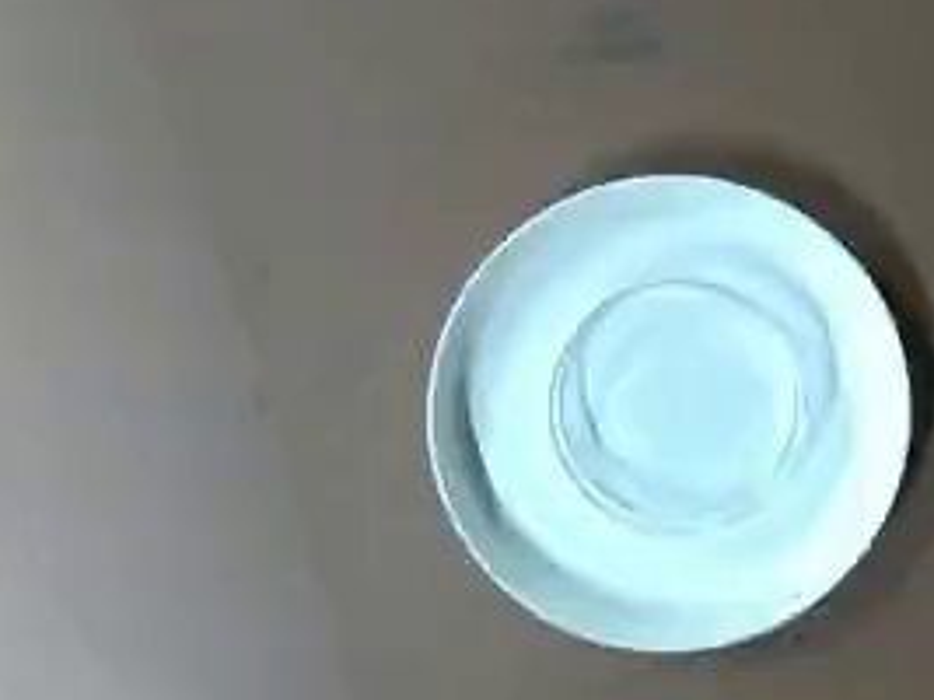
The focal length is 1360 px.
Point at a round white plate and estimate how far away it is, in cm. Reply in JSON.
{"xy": [669, 407], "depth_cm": 53.7}
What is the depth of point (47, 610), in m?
0.570
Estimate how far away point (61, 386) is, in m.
0.550
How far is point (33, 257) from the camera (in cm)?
54.0
